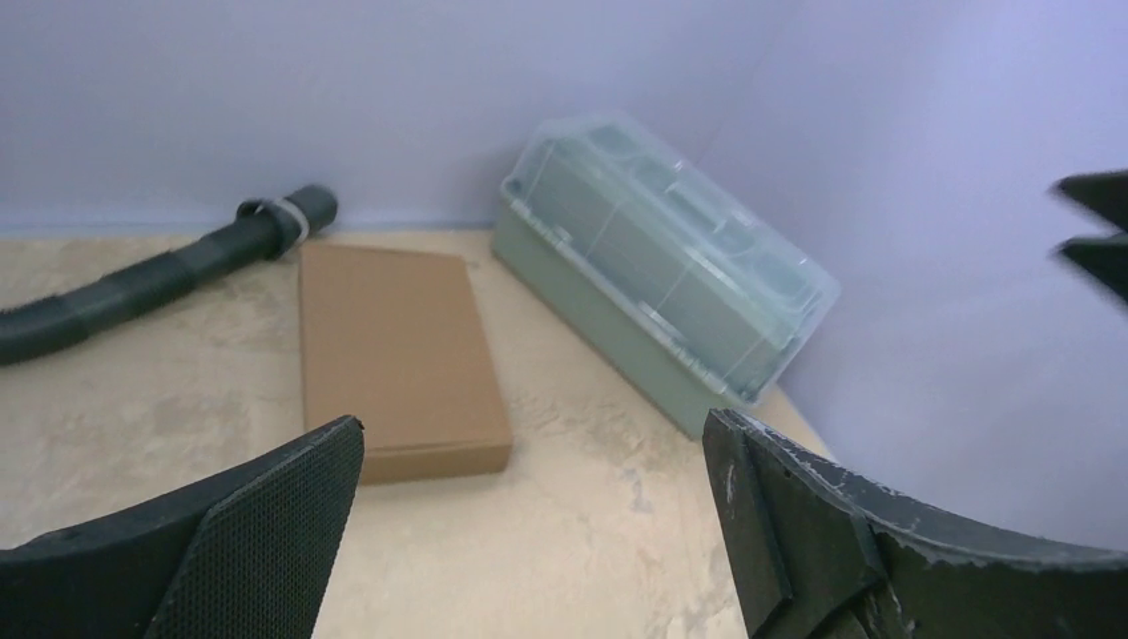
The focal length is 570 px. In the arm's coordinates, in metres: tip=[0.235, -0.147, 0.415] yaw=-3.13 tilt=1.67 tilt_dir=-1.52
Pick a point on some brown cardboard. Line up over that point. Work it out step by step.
Brown cardboard: pixel (397, 365)
Where the gripper would land: below the picture
Offset right in the picture ~ -0.041 m
Offset up in the picture ~ 0.288 m
Picture right, in the arm's axes = (cos(yaw), sin(yaw)) = (cos(-3.13), sin(-3.13)) = (-1.000, -0.012)
Picture up, in the arm's axes = (-sin(yaw), cos(yaw)) = (0.012, -1.000)
Move = offset right * picture right + offset up * picture up = -0.041 * (-1.000, -0.012) + 0.288 * (0.012, -1.000) = (0.044, -0.288) m
Goal = tip + move = (0.235, -0.147) + (0.044, -0.288) = (0.279, -0.435) m
Distance to move = sqrt(0.044**2 + (-0.288)**2) = 0.291 m
Lined up before the move (within 0.02 m)? 0.291 >= 0.02, so no
